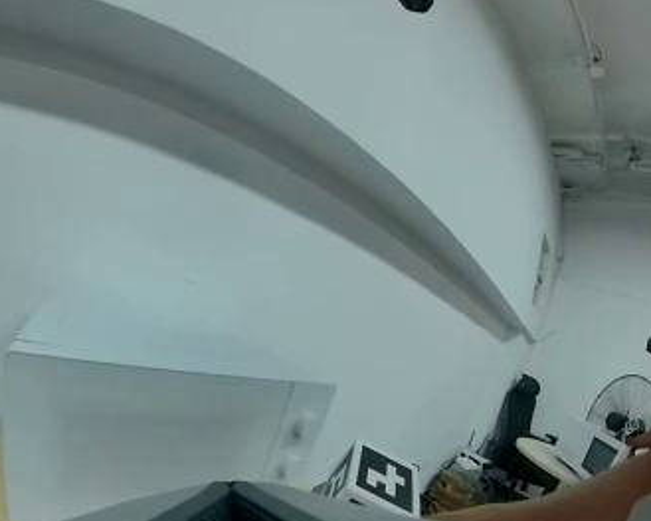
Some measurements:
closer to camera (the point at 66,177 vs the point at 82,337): The point at 82,337.
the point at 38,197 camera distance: 0.395 m.
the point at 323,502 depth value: 0.078 m.
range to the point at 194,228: 0.622 m.
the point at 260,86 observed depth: 0.600 m.
